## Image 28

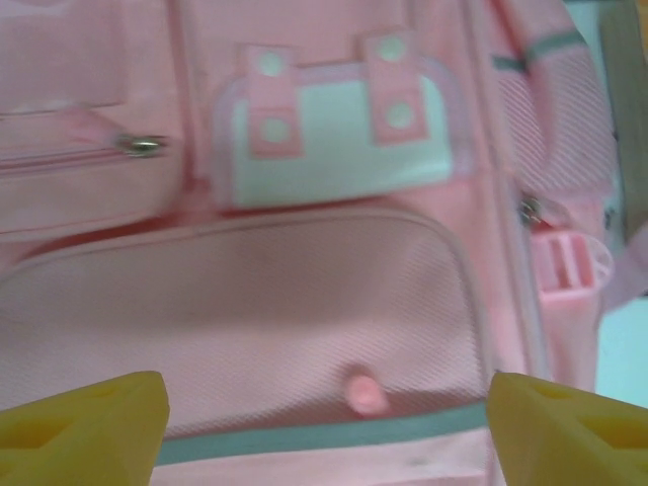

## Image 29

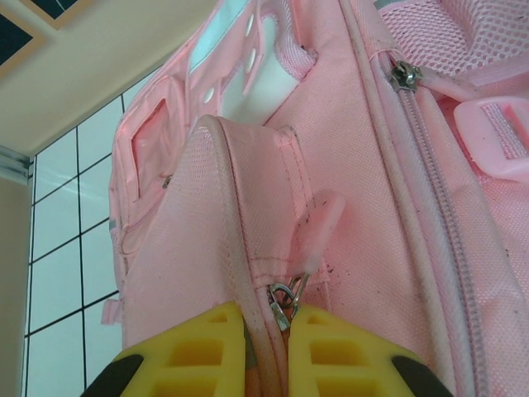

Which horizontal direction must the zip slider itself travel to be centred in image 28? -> Right.
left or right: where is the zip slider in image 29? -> Right.
